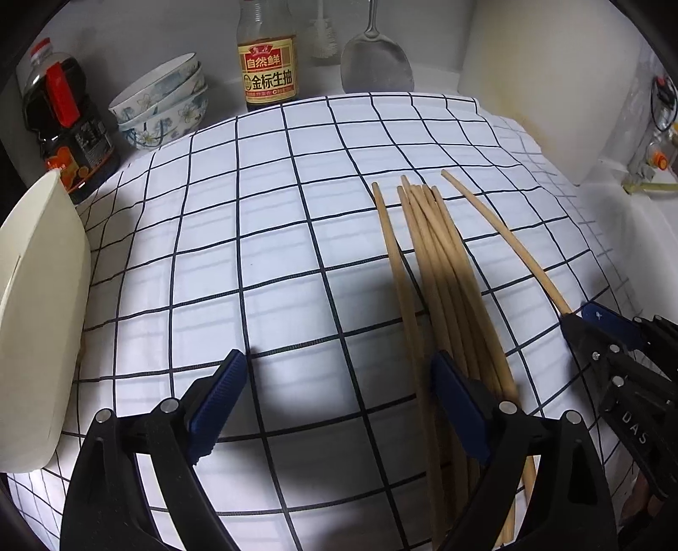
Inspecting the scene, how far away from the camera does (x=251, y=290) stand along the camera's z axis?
0.457 ft

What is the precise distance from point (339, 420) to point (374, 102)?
0.283 m

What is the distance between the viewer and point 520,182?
0.636 ft

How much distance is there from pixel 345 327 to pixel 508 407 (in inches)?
3.33

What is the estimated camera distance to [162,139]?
7.86 inches

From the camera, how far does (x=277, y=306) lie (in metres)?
0.134

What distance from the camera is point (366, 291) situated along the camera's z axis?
0.139m

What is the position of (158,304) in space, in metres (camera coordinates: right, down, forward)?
(-0.111, 0.012, 0.133)

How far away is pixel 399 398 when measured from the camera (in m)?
0.111

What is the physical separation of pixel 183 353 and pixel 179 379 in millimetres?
15

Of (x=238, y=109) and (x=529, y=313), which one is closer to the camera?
(x=529, y=313)

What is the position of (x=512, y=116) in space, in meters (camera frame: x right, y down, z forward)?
(0.257, -0.247, 0.260)

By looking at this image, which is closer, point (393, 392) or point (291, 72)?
point (393, 392)

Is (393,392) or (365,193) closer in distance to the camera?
(393,392)

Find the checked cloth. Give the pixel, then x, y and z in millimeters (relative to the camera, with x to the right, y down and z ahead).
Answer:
[254,237], at (-54, -30, 158)

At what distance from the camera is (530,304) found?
0.441ft

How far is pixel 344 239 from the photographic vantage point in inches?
6.16

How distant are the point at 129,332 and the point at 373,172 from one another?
208 millimetres
